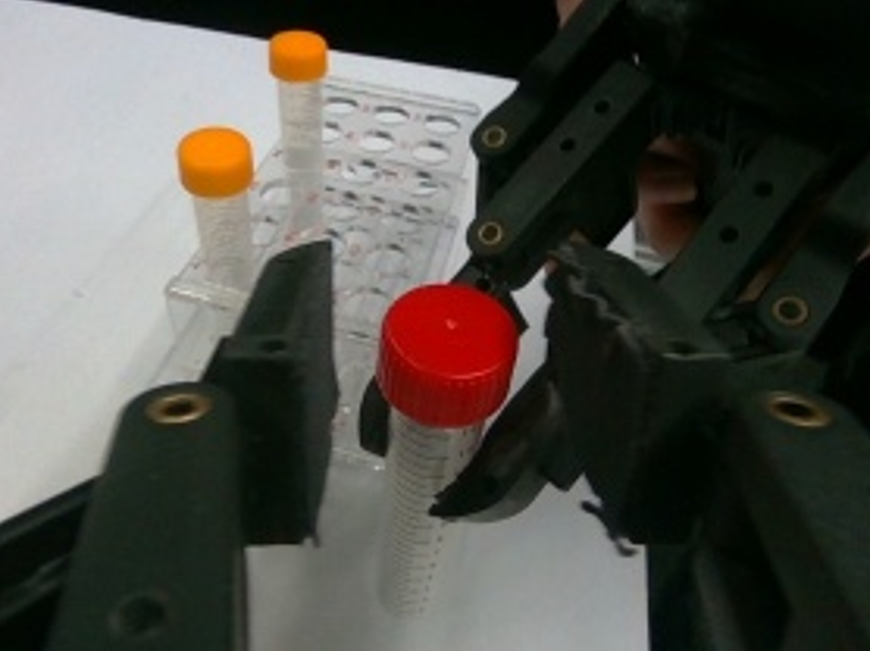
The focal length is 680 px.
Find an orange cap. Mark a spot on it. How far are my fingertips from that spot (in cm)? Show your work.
Where the fingertips would meet: pixel (439, 321), depth: about 11.4 cm
Orange cap: pixel (214, 145), depth: about 19.3 cm
Forward = object depth - fingertip depth = 19.3 - 11.4 = 7.9 cm
Right of the fingertips: about -5.7 cm
Down from the fingertips: about -4.5 cm
Distance = sqrt(forward^2 + right^2 + down^2) = sqrt(7.9^2 + (-5.7)^2 + (-4.5)^2) = 10.7 cm
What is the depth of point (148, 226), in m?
0.351
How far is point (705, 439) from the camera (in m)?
0.071
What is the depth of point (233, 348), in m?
0.078
